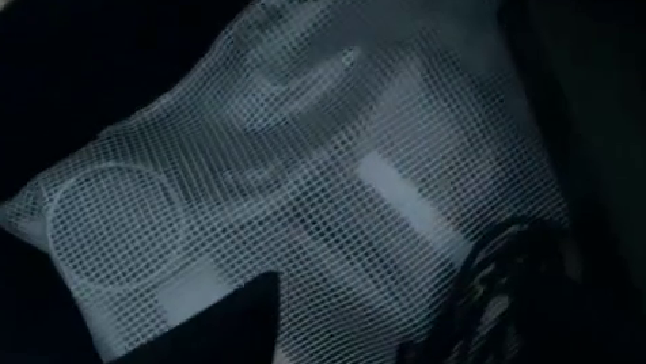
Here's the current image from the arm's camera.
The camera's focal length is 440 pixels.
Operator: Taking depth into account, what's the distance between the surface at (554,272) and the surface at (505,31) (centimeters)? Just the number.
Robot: 12.4
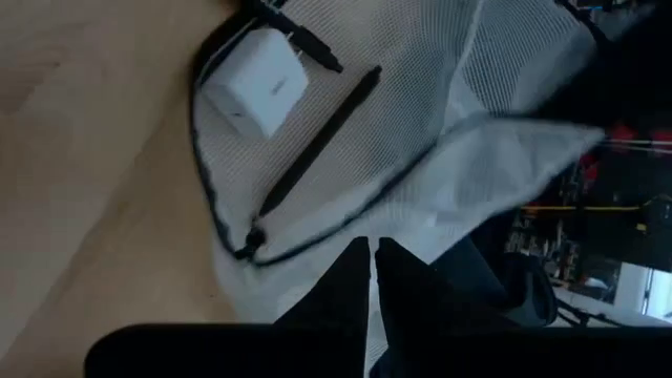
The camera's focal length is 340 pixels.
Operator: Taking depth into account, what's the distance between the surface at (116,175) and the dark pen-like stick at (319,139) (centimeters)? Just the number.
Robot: 13.2
